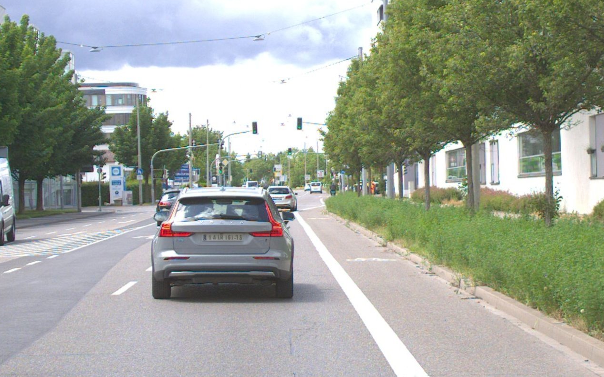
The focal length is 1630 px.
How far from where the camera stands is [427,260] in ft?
103

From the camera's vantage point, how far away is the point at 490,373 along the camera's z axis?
13268 millimetres

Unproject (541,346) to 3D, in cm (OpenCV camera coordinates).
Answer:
(226, 148, 1545)

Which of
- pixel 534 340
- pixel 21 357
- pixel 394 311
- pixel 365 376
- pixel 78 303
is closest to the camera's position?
pixel 365 376

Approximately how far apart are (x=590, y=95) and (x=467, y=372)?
15.0m

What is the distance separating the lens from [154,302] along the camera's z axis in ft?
69.6

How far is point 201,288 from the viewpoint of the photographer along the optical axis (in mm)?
20918

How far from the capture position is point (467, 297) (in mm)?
22136

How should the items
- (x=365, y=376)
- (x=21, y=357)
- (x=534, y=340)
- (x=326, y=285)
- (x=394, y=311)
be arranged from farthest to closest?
(x=326, y=285)
(x=394, y=311)
(x=534, y=340)
(x=21, y=357)
(x=365, y=376)

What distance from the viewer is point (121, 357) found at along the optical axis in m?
14.3

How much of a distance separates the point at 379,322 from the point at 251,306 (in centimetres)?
264

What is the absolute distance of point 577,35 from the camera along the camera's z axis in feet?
55.7

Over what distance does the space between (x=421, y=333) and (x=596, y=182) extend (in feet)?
151

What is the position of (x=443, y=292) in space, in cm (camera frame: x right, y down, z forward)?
(202, 148, 2328)

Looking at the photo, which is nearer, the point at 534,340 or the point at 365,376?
the point at 365,376

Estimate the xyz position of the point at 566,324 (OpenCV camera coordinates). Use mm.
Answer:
(2661, 1359, 16484)

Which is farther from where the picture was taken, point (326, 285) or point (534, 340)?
point (326, 285)

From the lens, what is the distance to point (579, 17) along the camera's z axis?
16537 millimetres

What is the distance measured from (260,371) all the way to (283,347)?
2016 mm

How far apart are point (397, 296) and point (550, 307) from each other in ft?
16.4

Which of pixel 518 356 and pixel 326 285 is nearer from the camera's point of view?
pixel 518 356

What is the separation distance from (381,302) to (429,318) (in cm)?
261

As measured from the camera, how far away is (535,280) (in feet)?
59.6
